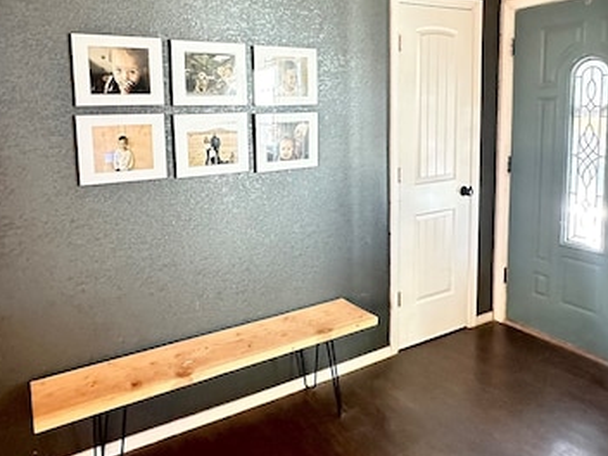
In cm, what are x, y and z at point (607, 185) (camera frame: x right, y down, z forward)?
(162, -25, 271)

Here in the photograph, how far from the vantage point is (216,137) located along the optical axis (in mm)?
2117

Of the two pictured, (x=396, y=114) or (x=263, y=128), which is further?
(x=396, y=114)

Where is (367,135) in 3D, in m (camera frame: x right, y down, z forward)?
(0.34, -0.53, 2.63)

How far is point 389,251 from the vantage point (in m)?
2.86

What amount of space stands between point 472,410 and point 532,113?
174 cm

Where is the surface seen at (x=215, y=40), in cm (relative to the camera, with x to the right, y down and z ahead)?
(-40, -85, 202)

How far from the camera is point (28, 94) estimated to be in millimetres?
1658

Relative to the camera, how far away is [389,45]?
259cm

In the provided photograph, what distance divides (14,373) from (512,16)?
3.26 metres

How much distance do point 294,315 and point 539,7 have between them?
7.51ft

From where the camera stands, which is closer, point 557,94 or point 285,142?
point 285,142

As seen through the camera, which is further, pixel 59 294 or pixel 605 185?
pixel 605 185

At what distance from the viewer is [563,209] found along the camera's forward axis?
2.94 meters

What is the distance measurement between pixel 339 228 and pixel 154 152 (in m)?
1.11

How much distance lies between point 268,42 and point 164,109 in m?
0.62

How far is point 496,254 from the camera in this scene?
11.0 feet

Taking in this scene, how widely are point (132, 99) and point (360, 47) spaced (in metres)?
1.28

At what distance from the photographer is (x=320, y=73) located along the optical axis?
2387 millimetres

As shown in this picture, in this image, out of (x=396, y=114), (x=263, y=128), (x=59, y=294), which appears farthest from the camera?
(x=396, y=114)

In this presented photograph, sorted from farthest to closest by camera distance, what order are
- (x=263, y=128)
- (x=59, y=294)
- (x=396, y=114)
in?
1. (x=396, y=114)
2. (x=263, y=128)
3. (x=59, y=294)

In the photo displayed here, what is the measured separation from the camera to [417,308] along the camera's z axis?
3078 mm

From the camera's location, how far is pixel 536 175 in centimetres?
304
